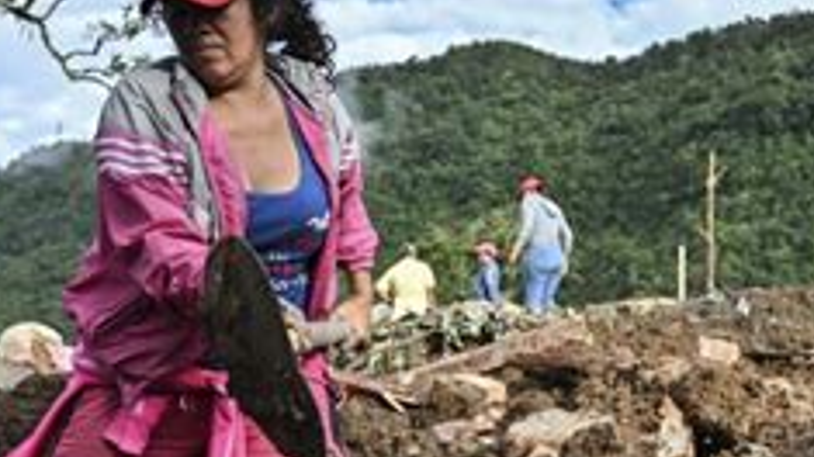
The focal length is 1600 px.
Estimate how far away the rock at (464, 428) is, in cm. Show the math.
Endpoints: (431, 434), (497, 424)
Physical span ~ 24.9 cm
Span in the image = sqrt((497 - 431)**2 + (434 - 424)**2) = 67 px
Distance = focal length * physical span / span in the image = 1600 * 24.9 / 67 = 594.6 cm
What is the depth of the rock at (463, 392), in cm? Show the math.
Endpoints: (427, 395), (509, 395)
Physical span ~ 33.6 cm
Span in the image = 509 - 427 = 82 px
Distance = focal length * physical span / span in the image = 1600 * 33.6 / 82 = 655.6 cm
